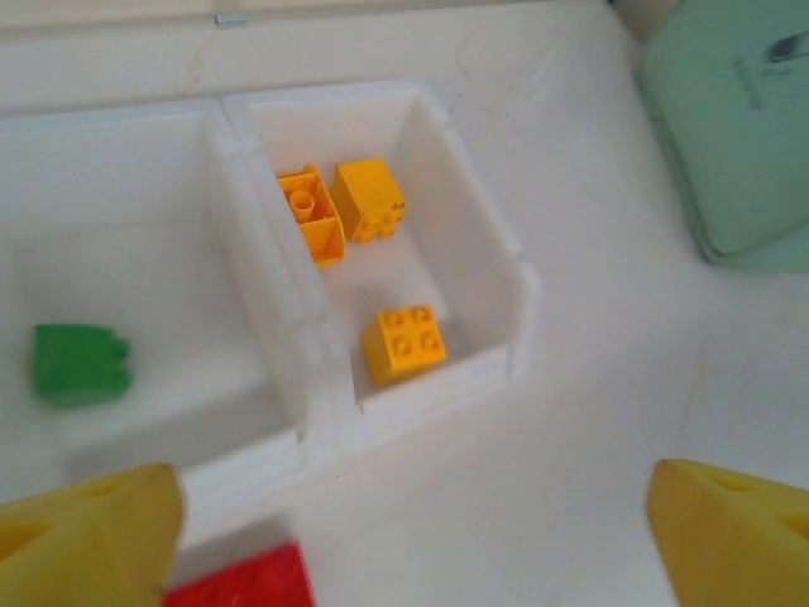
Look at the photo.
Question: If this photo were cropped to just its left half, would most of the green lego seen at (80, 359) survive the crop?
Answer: yes

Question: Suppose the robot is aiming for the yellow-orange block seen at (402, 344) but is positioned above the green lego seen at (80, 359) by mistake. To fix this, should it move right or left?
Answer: right

